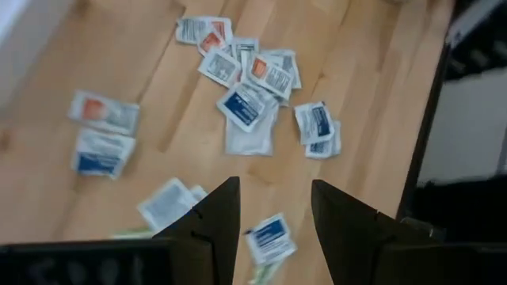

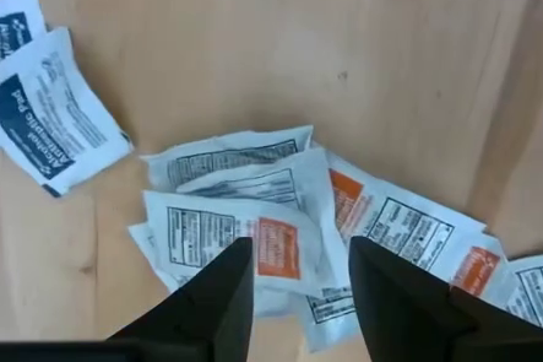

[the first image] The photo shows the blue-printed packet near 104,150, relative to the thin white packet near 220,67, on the left.
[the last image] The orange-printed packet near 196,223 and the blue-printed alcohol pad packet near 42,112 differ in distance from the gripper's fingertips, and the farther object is the blue-printed alcohol pad packet.
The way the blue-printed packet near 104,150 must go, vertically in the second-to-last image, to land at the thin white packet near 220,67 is up.
